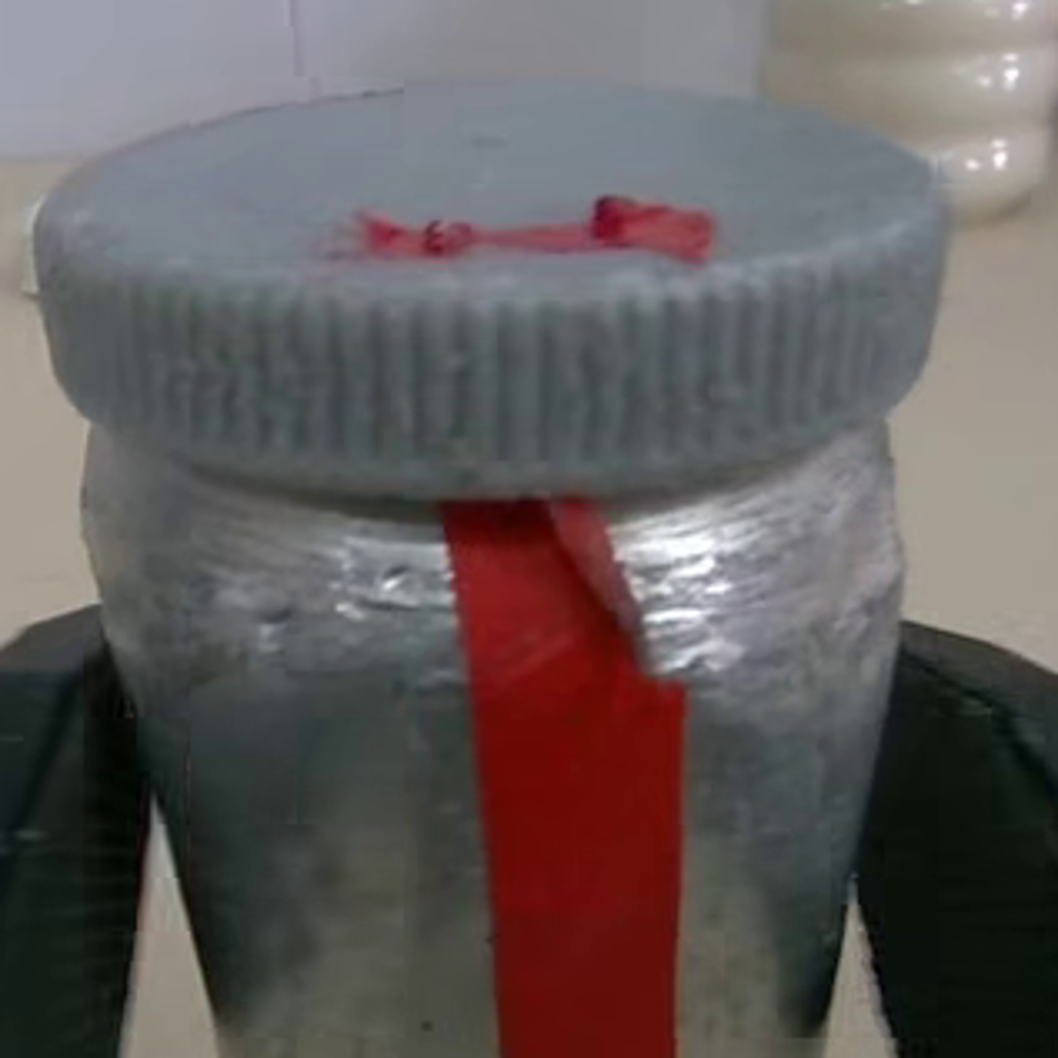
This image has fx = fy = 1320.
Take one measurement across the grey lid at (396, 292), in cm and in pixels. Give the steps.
Real span ~ 4.5 cm
Opposite edges: (38, 299), (939, 283)
Span in pixels = sqrt((939 - 38)**2 + (299 - 283)**2) = 901 px
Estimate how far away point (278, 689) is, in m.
0.07
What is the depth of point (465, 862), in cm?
6.5
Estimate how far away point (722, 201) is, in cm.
6.7
